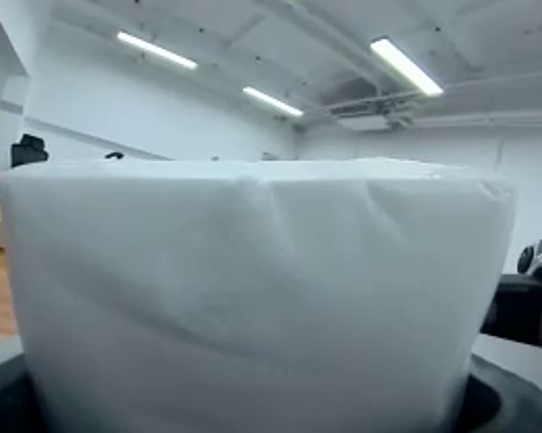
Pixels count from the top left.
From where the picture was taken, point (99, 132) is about 482.5 cm away.
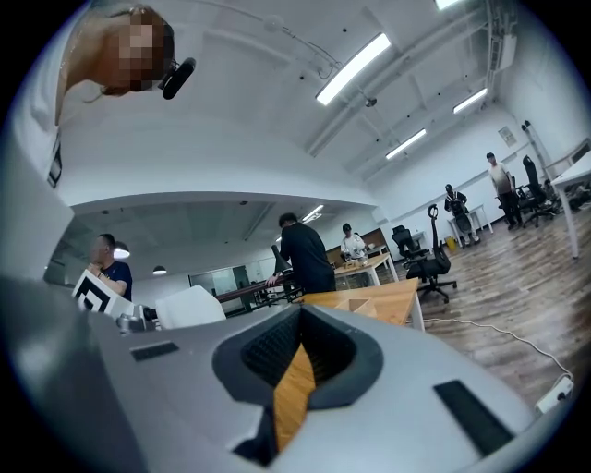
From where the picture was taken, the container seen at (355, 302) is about 51.0 cm away.
